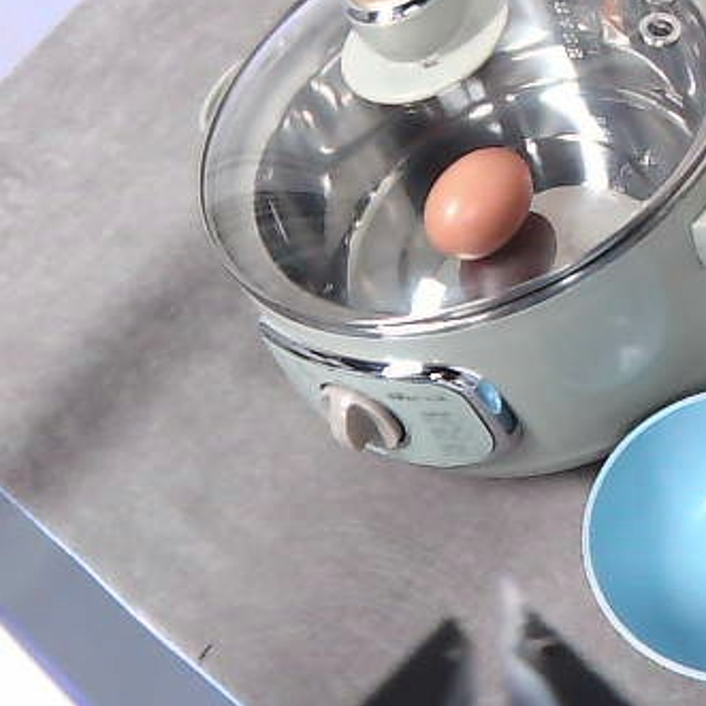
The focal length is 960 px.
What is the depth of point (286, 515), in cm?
49.5
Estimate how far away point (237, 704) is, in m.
0.452
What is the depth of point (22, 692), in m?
0.505
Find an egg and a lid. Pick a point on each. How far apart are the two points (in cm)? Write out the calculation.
Egg: at (480, 197), depth: about 43.6 cm
Lid: at (608, 77), depth: about 45.8 cm
Offset across the image: about 8.7 cm
Depth offset = 45.8 - 43.6 = 2.2 cm
Straight-line distance = sqrt(offset across the image^2 + depth offset^2) = sqrt(8.7^2 + 2.2^2) = 9.0 cm
